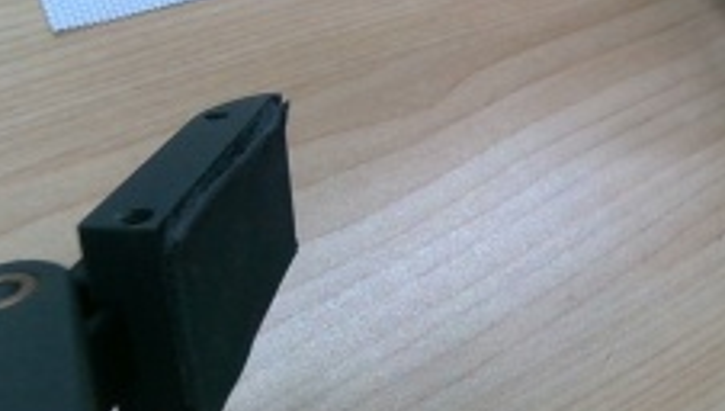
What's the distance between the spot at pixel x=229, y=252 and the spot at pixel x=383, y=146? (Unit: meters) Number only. 0.101
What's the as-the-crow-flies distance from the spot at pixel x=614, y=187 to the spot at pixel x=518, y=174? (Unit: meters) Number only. 0.027
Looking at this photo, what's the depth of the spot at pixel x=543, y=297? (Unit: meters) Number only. 0.166
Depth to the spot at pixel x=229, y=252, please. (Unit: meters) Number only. 0.087
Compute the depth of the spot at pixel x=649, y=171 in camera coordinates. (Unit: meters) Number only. 0.184
